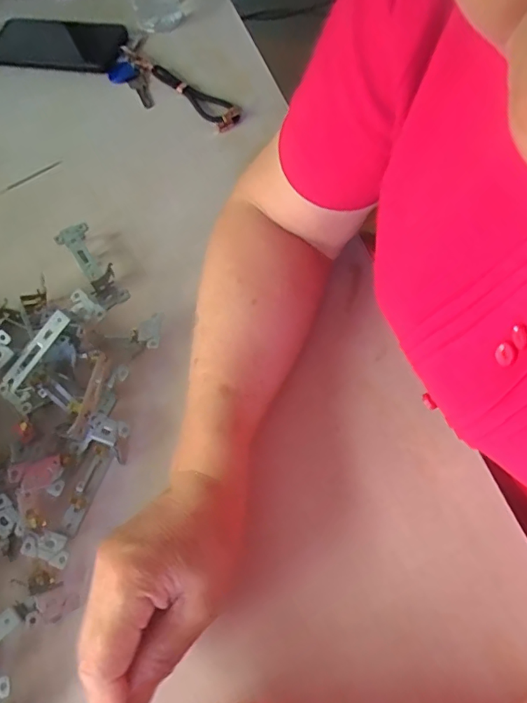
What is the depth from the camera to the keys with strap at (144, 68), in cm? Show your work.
Edges: (120, 46), (230, 128)
Actual size across the line of sight ~ 15.6 cm
Size in the image = sqrt((230 - 120)**2 + (128 - 46)**2) = 137 px
Focal length ~ 500 px
Depth = focal length * actual size / size in the image = 500 * 15.6 / 137 = 56.9 cm
